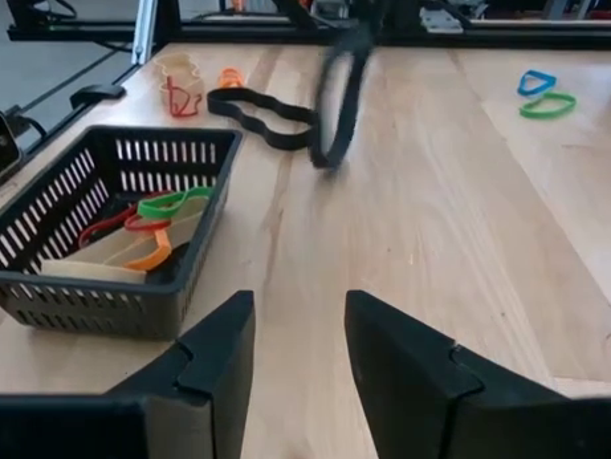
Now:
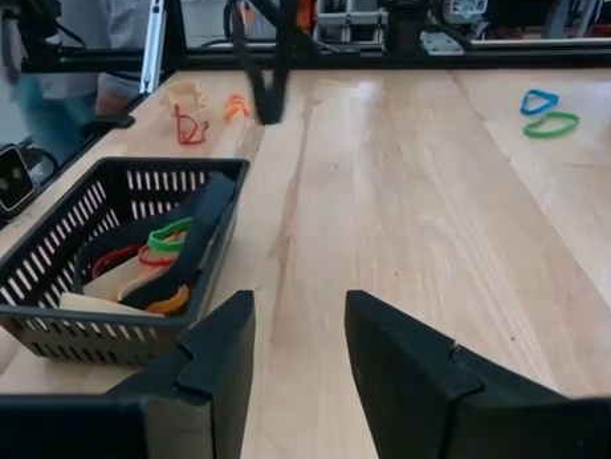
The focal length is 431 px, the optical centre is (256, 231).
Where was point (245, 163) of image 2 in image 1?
[238, 135]
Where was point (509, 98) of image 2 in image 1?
[507, 79]
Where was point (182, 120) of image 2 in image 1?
[174, 91]
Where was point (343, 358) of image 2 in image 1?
[334, 332]
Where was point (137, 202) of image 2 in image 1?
[126, 172]
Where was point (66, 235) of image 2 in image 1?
[53, 203]
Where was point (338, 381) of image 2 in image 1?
[328, 354]
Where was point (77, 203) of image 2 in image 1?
[64, 171]
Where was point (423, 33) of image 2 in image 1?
[422, 10]
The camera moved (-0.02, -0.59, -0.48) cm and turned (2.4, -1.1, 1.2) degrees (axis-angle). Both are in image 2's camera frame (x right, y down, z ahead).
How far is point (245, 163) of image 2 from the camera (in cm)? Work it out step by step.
Match in image 1: (238, 135)
Lens distortion: small
Corrected for the turn = (238, 135) rotated by (-2.4, 1.1, -1.2) degrees = (245, 154)
Parallax in y = 154 - 163 = -9 px, too small to triangulate
Depth by eye ≈ 28.9 cm
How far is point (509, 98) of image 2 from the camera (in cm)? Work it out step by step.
Match in image 1: (507, 79)
Lens distortion: small
Corrected for the turn = (507, 79) rotated by (-2.4, 1.1, -1.2) degrees = (512, 92)
Parallax in y = 92 - 98 = -6 px, too small to triangulate
Depth by eye ≈ 51.6 cm
